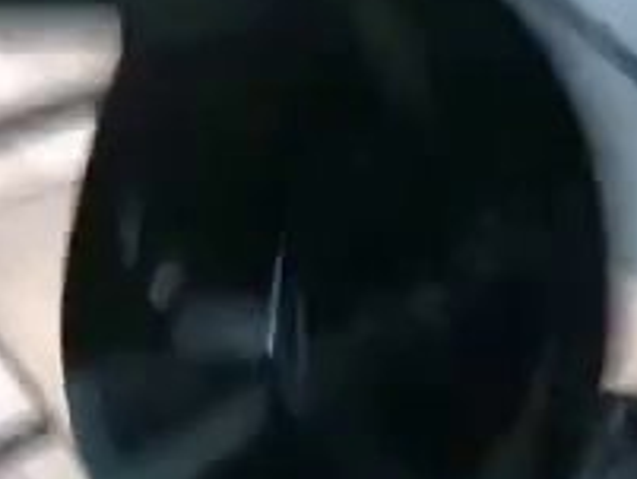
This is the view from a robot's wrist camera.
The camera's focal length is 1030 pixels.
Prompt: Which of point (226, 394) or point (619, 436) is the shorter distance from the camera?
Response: point (226, 394)

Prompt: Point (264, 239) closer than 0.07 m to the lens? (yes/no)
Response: no

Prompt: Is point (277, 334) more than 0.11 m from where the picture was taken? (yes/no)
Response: yes

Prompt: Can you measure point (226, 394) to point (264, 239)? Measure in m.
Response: 0.023 m

